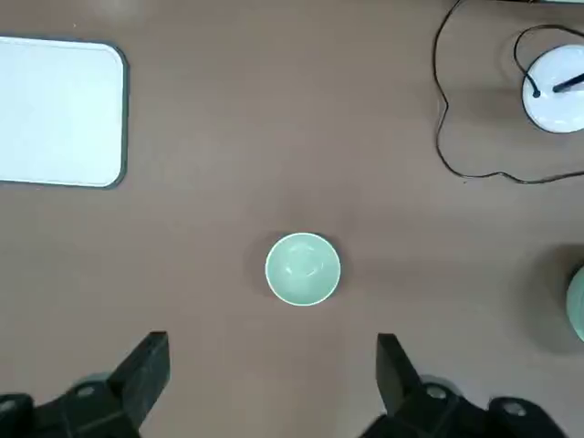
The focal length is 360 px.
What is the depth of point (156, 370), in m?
0.129
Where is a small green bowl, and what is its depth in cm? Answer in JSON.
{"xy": [303, 268], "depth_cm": 61.7}
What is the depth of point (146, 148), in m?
0.611
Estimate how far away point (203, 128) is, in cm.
60.6
